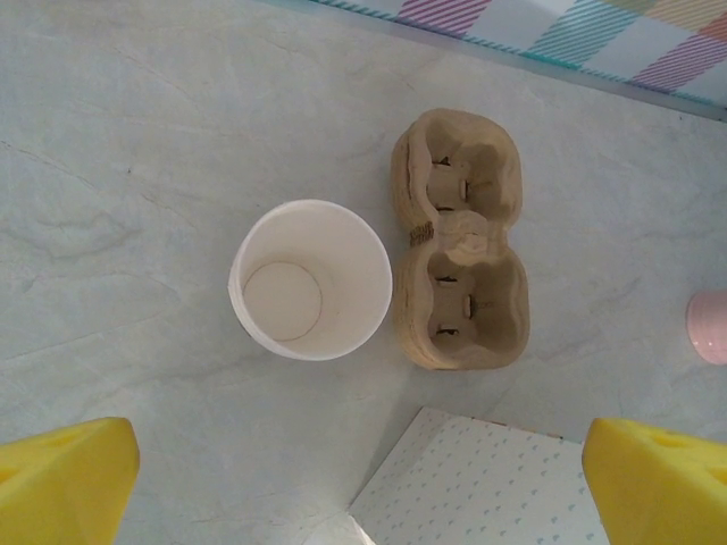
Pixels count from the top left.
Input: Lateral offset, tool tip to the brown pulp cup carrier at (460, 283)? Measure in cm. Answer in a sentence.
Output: The TCP must translate sideways to align with the brown pulp cup carrier at (460, 283), by 9.2 cm right.
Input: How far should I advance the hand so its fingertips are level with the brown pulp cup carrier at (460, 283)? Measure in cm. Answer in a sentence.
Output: Looking down the gripper's axis, the fingertips are behind the brown pulp cup carrier at (460, 283) by 28.3 cm.
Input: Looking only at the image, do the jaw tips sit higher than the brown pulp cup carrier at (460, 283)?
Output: No.
